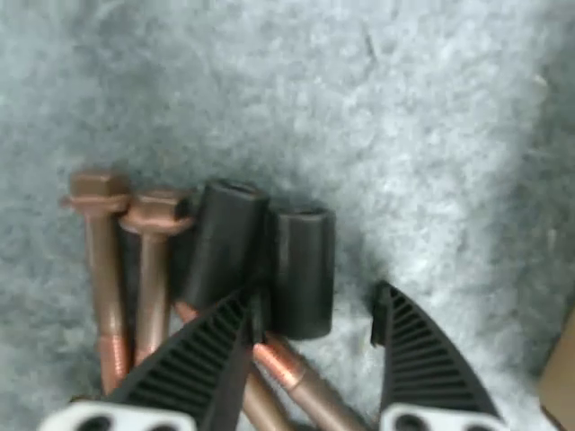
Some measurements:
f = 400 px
**Could you tell me the width of the sleeves? I need it in centimetres. Return JSON.**
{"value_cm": 1.7}

**Could you tell me how long the sleeves is in the real world? I need it in centimetres. Return JSON.**
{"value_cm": 3.8}

**Find the distance between the sleeves and the camera. I need it in centimetres. Return JSON.**
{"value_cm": 10.7}

